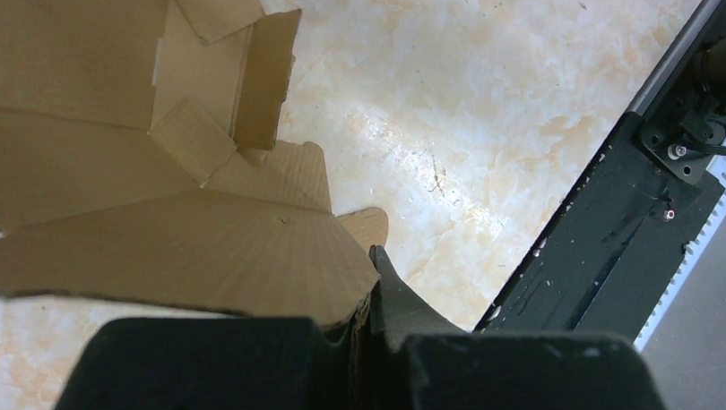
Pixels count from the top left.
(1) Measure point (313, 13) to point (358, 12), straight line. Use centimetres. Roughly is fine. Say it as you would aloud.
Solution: three centimetres
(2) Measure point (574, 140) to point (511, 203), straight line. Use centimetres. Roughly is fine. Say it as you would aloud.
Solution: eight centimetres
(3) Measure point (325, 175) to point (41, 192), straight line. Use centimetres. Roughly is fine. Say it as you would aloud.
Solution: seventeen centimetres
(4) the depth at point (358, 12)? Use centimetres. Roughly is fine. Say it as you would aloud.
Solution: twenty-eight centimetres
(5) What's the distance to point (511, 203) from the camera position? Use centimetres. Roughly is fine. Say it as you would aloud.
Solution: thirty centimetres
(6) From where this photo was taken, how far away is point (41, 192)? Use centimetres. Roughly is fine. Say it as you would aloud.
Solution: thirteen centimetres
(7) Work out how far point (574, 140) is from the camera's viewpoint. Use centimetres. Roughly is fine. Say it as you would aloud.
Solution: thirty-one centimetres
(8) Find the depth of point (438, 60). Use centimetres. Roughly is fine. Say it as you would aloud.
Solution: twenty-nine centimetres
